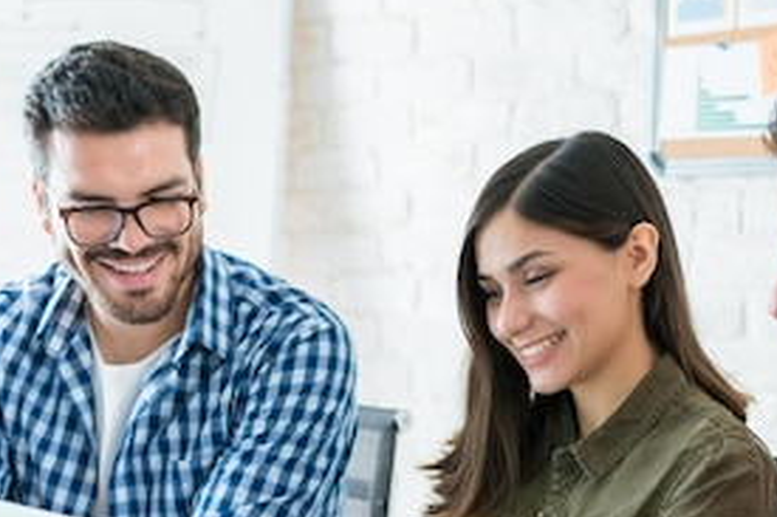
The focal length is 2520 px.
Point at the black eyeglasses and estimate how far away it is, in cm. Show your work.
Pixel: (139, 213)
Edges: (66, 227), (193, 213)
Apparent size = √((193 - 66)² + (227 - 213)²) = 128 px
Real size ≈ 11.5 cm
Distance from the camera = focal length · real size / apparent size = 2520 · 11.5 / 128 = 226.4 cm
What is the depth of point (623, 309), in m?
2.097
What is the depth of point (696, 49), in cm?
293.7
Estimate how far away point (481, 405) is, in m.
2.183
